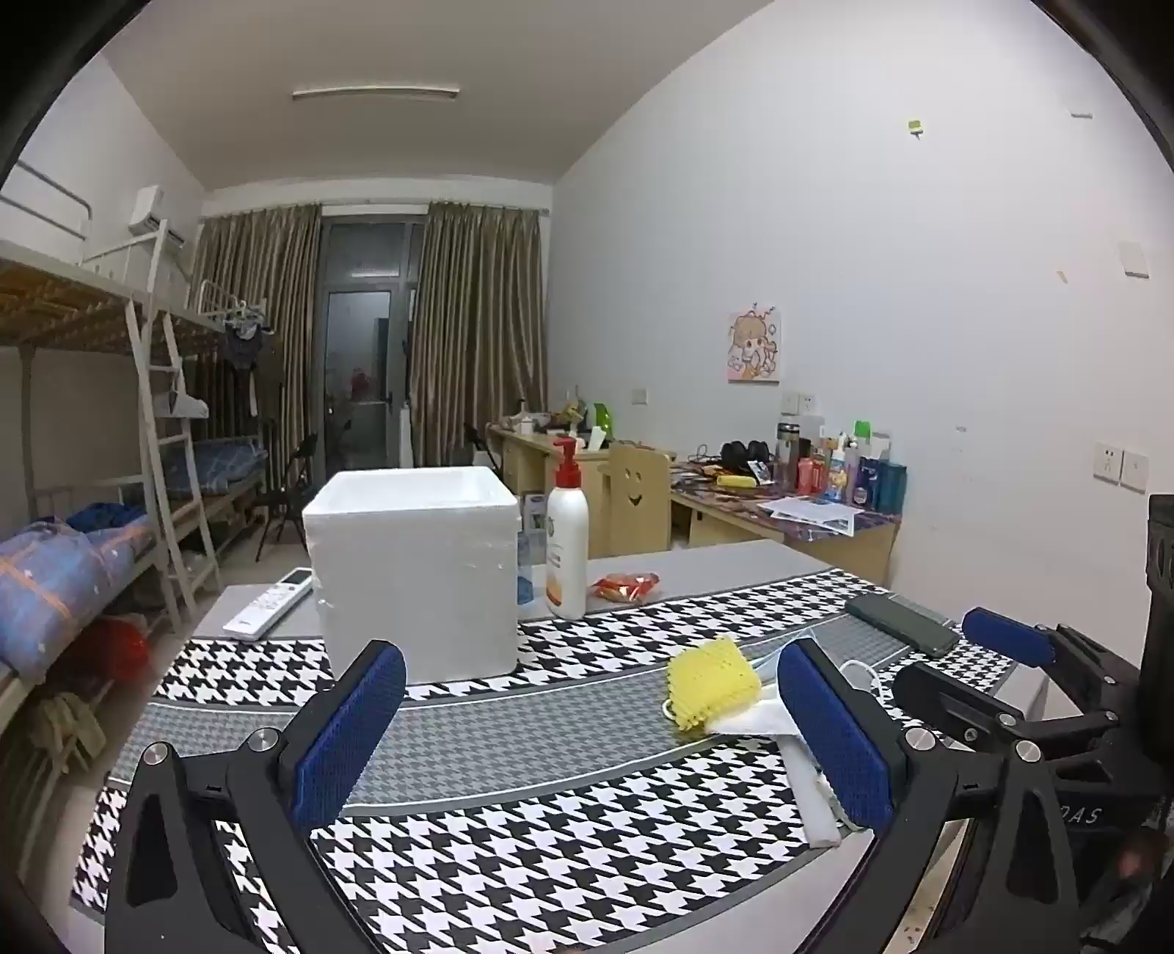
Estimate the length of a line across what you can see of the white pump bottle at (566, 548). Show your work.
True size ≈ 19.7 cm
Opposite edges: (566, 618), (568, 437)
Apparent size = √((568 − 566)² + (618 − 437)²) = 181 px
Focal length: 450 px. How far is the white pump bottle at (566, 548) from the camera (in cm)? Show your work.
Depth = focal length × true size / apparent size = 450 × 19.7 / 181 = 49.0 cm
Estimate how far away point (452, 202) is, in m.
3.196
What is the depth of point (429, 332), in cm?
343.9
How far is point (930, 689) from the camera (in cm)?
11.1
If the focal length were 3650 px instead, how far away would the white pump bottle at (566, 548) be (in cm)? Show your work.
Depth = focal length × true size / apparent size = 3650 × 19.7 / 181 = 397.3 cm
